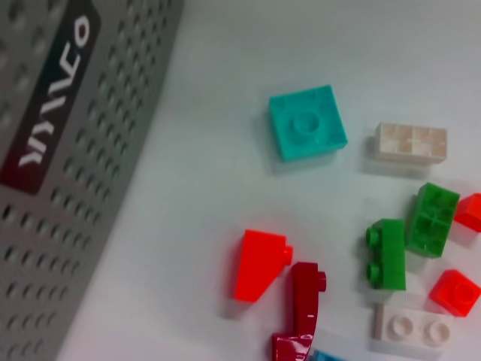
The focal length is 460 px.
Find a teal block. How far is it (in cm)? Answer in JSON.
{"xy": [307, 122], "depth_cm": 22.5}
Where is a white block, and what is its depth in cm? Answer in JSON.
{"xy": [412, 141], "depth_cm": 21.9}
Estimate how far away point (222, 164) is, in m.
0.227
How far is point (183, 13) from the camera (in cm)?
24.4
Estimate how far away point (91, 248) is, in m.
0.186
